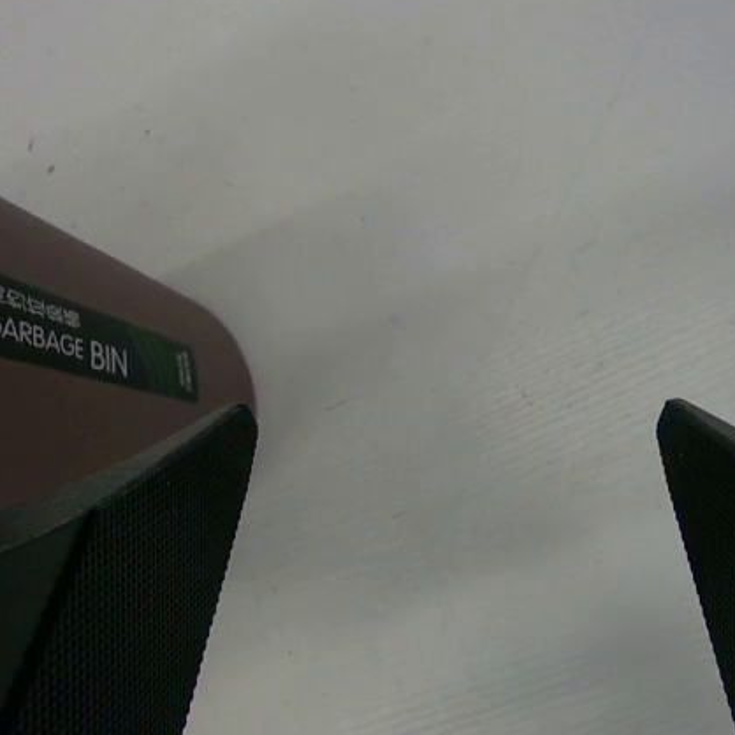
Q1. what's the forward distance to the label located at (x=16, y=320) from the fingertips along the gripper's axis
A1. 5.2 cm

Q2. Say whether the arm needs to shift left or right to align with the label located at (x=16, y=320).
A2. left

